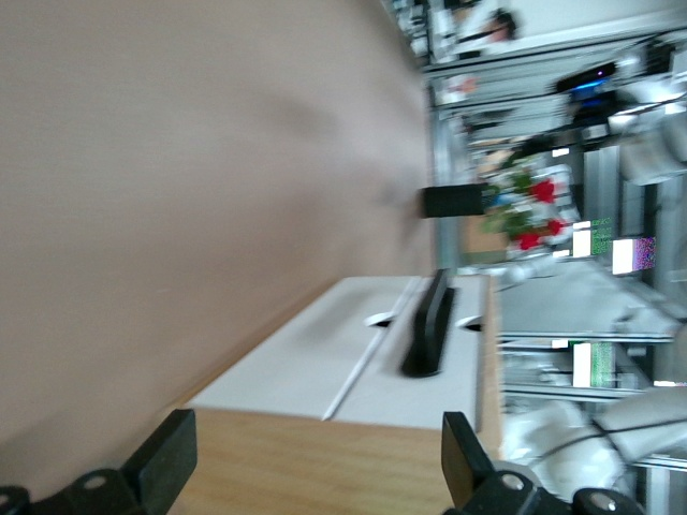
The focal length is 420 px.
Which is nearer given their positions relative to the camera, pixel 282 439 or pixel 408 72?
pixel 282 439

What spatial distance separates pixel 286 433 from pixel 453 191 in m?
1.019

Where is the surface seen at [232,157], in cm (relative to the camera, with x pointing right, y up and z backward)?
(-9.6, 8.8, -34.9)

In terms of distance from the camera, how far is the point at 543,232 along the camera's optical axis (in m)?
1.140

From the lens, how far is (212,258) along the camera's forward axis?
319 millimetres

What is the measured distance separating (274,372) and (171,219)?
13.5cm

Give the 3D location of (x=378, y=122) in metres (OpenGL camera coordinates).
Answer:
(0.063, 0.278, -0.828)

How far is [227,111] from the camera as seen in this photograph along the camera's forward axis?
343 mm

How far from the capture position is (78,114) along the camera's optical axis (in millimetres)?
218

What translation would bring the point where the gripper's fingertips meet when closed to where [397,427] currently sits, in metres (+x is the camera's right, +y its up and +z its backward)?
(0.038, -0.027, -0.061)

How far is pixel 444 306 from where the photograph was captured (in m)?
0.374

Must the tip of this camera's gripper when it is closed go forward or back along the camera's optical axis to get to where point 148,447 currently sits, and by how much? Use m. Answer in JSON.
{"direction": "back", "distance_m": 0.044}

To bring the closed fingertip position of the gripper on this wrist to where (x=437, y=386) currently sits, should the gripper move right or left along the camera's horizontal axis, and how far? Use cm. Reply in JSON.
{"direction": "right", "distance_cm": 6.7}

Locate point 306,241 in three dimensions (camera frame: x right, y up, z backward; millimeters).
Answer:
(-47, 24, -484)

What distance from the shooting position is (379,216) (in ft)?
2.675

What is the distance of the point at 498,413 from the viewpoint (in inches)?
9.00

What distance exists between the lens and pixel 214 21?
328 mm

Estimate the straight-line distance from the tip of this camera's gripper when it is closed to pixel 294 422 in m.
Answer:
0.090

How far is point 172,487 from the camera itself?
13.0 cm

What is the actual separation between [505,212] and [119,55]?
1.071 metres

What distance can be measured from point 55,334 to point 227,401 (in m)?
0.117

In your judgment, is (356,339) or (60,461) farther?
(356,339)

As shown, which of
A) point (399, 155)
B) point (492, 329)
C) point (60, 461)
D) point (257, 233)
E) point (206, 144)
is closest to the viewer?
point (60, 461)

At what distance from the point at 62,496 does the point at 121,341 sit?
0.496 ft

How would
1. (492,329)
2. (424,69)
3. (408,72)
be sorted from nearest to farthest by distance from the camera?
(492,329) → (408,72) → (424,69)

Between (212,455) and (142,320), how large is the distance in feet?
0.306
